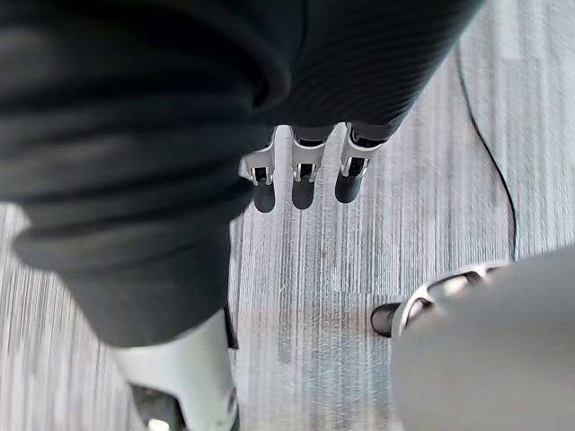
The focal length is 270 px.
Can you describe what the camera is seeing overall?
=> The view looks past black and silver robotic hand parts toward a grey, streaky surface. Three dark fingertips point down near the middle, and a smooth, blurry grey shape with another fingertip beside it fills the lower right. A thin dark cable runs along the right side.
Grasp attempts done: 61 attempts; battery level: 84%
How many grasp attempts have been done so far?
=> 61 grasp attempts have been done so far.
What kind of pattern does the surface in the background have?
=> Thin, streaky grey lines
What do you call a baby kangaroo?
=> A joey
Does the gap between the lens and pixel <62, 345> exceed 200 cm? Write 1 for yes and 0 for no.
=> 0
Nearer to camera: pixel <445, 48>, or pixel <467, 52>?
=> I'd say pixel <445, 48>.
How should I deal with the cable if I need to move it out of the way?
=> Lift it gently and lay it to one side without yanking or kinking it.
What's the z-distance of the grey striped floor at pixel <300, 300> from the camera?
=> 59.0 cm.
